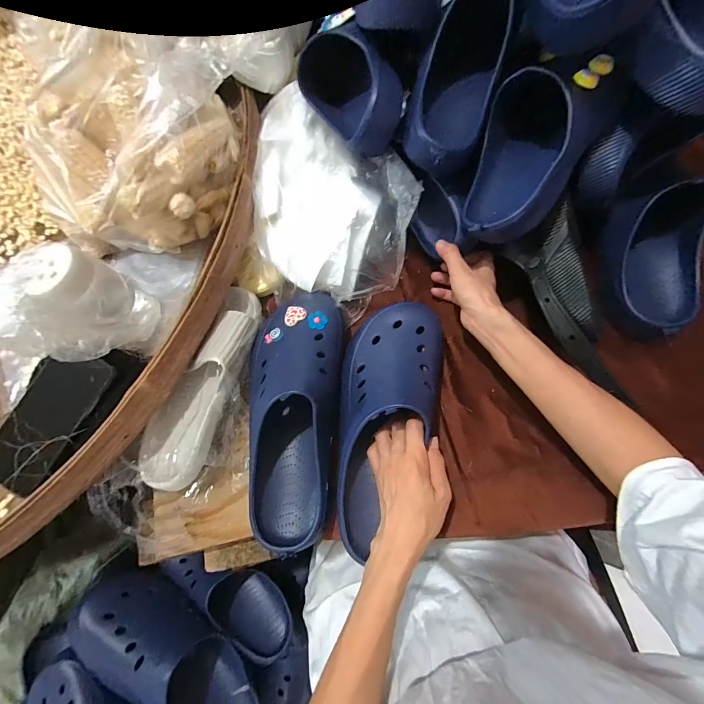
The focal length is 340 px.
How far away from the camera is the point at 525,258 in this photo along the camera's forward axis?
0.428 metres

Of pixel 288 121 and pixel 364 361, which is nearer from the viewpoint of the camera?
pixel 364 361

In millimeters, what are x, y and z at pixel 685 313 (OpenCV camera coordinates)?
(418, -48, 425)

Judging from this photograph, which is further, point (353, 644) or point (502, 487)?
point (502, 487)

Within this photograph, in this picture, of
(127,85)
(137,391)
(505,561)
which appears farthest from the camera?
(505,561)

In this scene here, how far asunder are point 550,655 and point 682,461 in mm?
204

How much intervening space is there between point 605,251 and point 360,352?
34.6cm

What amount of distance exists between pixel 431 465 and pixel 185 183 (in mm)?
422

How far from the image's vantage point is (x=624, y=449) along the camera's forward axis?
320 millimetres

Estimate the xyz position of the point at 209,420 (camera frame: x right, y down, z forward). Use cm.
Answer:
(-16.9, 8.2, 40.3)

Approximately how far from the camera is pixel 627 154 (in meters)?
0.388

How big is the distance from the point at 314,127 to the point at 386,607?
0.567m

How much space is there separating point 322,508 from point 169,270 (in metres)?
0.402

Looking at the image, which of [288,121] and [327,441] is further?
[288,121]

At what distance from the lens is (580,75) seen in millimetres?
344

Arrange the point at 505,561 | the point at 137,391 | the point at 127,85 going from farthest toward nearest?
1. the point at 505,561
2. the point at 127,85
3. the point at 137,391

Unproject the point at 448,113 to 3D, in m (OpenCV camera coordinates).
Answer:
(0.112, -0.276, 0.393)

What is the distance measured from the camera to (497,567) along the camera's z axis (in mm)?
439

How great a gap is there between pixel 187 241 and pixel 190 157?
0.116 m

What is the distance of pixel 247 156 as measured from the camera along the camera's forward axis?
1.532ft

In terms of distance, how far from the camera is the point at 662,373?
431 millimetres

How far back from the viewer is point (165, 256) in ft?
1.613

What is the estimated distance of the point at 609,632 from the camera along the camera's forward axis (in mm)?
403
